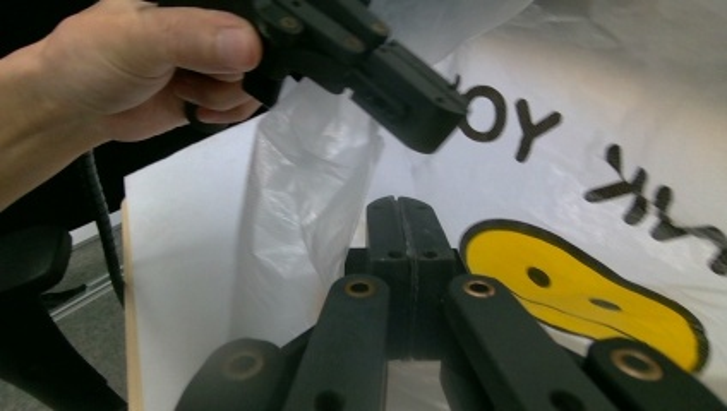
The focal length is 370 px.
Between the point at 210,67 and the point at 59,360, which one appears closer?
the point at 210,67

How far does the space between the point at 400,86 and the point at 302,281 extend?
0.223 metres

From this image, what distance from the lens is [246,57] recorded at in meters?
0.128

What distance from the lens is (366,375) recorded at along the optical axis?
0.051 m

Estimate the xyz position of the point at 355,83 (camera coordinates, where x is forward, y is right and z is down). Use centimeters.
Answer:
(13.8, -0.2, -4.6)

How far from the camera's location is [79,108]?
0.170 metres

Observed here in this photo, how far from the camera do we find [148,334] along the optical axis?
1.042 ft

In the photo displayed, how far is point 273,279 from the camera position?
1.057ft

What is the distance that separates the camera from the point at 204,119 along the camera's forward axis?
203 millimetres

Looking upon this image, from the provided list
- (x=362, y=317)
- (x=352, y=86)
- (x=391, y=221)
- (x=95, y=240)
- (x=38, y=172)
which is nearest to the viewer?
(x=362, y=317)

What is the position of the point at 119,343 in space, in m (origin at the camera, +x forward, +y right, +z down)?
(1.201, -0.790, 0.446)

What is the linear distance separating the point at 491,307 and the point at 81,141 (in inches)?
8.50

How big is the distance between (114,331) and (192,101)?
1.363 m

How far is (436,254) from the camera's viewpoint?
83 mm

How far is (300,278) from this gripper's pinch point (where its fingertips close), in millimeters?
223

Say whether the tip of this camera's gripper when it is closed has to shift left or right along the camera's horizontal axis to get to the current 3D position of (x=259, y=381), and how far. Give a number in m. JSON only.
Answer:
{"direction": "left", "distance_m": 0.023}

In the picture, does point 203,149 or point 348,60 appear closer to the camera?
point 348,60

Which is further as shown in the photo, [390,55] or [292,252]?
[292,252]

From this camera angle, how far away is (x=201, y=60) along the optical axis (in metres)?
0.132

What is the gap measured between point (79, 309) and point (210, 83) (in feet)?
5.053

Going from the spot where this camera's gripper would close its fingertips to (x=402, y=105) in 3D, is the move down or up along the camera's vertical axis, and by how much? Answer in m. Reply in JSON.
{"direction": "up", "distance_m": 0.045}

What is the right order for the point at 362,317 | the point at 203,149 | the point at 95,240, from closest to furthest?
the point at 362,317 < the point at 203,149 < the point at 95,240

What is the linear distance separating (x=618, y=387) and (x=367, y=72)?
0.387 ft

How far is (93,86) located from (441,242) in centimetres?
16.2

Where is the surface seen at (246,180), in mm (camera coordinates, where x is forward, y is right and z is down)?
(426, -133, -30)

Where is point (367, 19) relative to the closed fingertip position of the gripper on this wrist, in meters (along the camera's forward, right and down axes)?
(0.029, -0.007, -0.079)

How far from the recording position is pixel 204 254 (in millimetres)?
365
